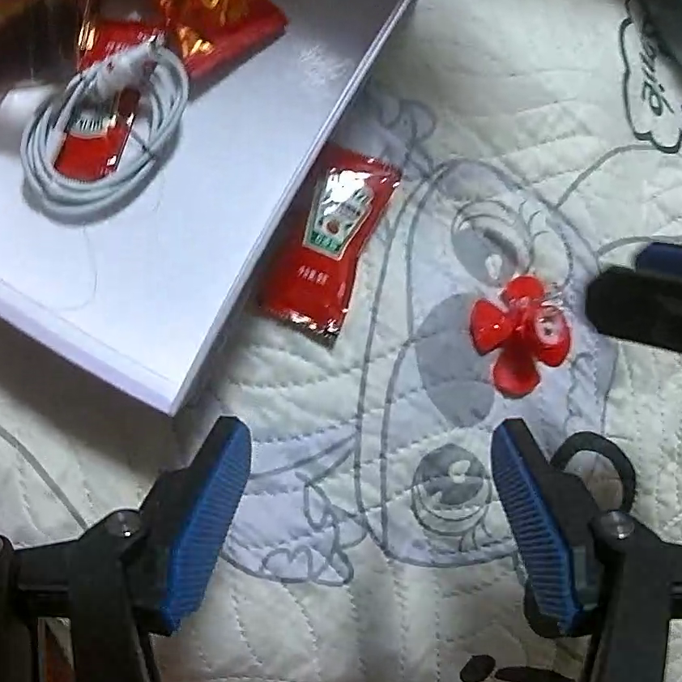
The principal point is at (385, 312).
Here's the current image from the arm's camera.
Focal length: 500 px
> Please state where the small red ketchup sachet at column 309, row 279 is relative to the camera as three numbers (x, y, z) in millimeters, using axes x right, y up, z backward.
[-29, 9, -198]
